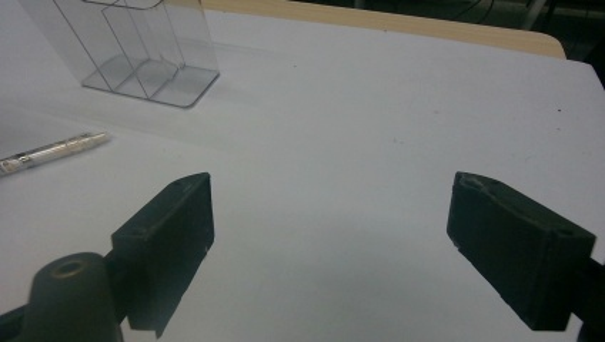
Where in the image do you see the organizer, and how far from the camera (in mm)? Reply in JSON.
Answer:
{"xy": [136, 49], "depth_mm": 231}

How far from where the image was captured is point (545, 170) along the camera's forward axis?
217 mm

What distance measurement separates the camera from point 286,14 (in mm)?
419

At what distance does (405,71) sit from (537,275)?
25.9cm

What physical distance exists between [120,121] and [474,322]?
0.290 m

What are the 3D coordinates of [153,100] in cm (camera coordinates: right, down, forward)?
(-13.2, -6.4, 27.6)

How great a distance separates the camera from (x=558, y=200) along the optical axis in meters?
0.202

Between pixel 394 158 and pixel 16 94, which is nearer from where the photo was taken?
pixel 394 158

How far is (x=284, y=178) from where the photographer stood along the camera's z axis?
0.719 feet

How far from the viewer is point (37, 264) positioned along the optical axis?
0.602 feet

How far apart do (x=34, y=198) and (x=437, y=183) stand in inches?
10.98

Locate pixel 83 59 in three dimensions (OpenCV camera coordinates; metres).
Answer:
(-0.185, -0.096, 0.261)

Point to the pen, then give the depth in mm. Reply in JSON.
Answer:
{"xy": [53, 153], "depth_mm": 232}

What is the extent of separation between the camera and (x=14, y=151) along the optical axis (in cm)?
24.3

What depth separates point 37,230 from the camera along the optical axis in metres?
0.198

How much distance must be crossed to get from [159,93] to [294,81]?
12.0cm

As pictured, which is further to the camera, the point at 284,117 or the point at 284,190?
the point at 284,117

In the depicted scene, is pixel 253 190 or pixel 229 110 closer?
pixel 253 190

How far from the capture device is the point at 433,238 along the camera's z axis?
18.8cm
